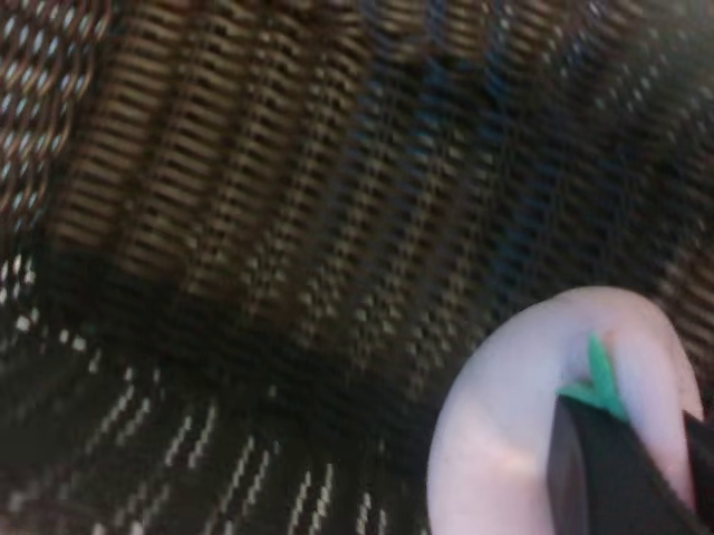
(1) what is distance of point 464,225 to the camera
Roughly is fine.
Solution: 17cm
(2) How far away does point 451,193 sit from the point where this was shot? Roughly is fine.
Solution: 17cm
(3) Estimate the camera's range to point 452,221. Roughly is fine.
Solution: 17cm
